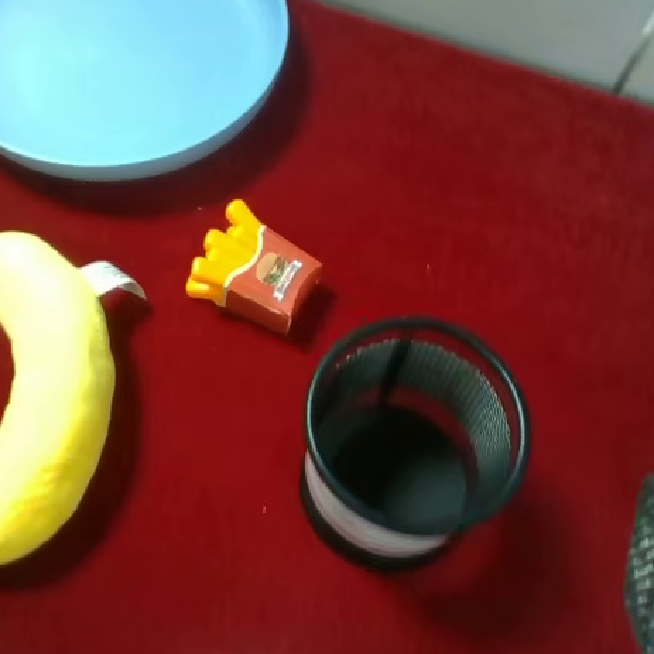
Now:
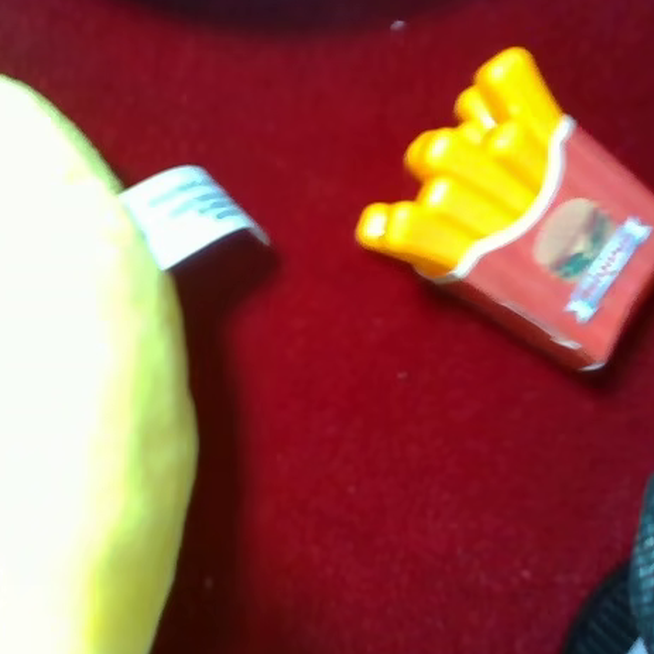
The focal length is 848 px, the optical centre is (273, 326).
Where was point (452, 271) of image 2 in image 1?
[223, 286]
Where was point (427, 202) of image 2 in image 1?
[209, 257]
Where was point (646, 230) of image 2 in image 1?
[301, 264]
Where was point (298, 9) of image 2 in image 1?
[153, 206]
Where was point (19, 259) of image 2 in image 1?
[34, 287]
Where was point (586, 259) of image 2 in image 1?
[278, 275]
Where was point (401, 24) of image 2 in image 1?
[200, 208]
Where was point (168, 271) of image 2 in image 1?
[98, 296]
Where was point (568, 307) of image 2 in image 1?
[273, 295]
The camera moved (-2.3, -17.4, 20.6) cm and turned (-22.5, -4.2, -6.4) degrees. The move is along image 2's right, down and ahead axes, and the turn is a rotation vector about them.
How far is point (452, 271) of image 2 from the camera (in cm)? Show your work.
In image 1: (223, 286)
Lens distortion: small
With the camera's turn undone = (223, 286) rotated by (22.5, 4.2, 6.4) degrees = (309, -75)
Disparity in y = -75 − 271 = -346 px
Pixels from centre = -75 − 326 = -401 px
Depth = (focal length × move down − pixels from centre × move ahead) / disparity = (848 × (-17.4) − (-401) × 20.6) / (-346) = (-14755.2 − (-8260.6)) / (-346) = -6494.6 / (-346) = 18.8 cm
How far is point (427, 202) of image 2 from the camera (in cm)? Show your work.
In image 1: (209, 257)
Lens distortion: small
With the camera's turn undone = (209, 257) rotated by (22.5, 4.2, 6.4) degrees = (297, -112)
Disparity in y = -112 − 202 = -314 px
Pixels from centre = -112 − 326 = -438 px
Depth = (focal length × move down − pixels from centre × move ahead) / disparity = (848 × (-17.4) − (-438) × 20.6) / (-314) = (-14755.2 − (-9022.8)) / (-314) = -5732.4 / (-314) = 18.3 cm
